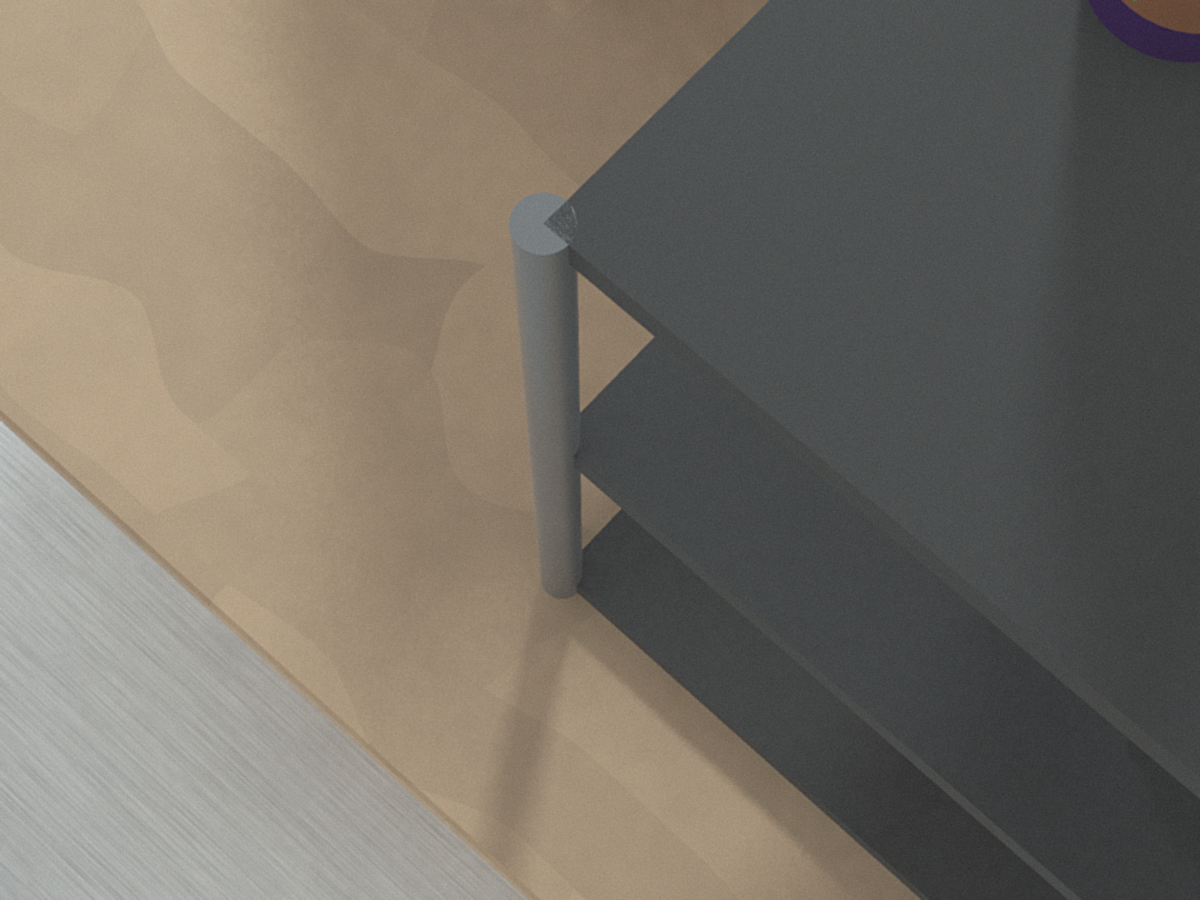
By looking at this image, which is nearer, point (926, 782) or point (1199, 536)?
point (1199, 536)

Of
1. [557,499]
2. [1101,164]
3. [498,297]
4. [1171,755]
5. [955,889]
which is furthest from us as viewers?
[498,297]

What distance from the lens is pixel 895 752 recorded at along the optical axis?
0.826 meters

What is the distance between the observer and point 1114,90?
535mm

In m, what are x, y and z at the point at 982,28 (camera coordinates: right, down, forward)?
(0.102, -0.112, 0.541)

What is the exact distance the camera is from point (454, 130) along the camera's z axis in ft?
3.044

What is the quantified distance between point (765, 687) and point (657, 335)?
340 mm

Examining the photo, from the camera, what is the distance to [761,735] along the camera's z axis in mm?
828

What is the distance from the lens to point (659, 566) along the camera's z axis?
0.850 metres

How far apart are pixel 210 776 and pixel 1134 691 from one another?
1.205m

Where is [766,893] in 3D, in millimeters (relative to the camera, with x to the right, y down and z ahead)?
(67, 179, 820)

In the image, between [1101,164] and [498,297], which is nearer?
[1101,164]

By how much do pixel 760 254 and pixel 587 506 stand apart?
0.363 metres

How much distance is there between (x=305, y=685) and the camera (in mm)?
846

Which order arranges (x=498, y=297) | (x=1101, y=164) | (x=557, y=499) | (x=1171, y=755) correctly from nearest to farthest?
(x=1171, y=755) < (x=1101, y=164) < (x=557, y=499) < (x=498, y=297)

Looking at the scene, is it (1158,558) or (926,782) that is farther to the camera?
(926,782)

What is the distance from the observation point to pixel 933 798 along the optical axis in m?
0.820

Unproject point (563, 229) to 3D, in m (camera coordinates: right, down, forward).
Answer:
(-0.009, -0.057, 0.521)

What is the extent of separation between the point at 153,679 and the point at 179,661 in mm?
25

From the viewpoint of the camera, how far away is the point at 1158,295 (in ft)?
1.694

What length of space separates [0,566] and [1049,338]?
128.6cm

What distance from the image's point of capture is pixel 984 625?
2.185ft

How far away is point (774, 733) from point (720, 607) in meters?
0.057
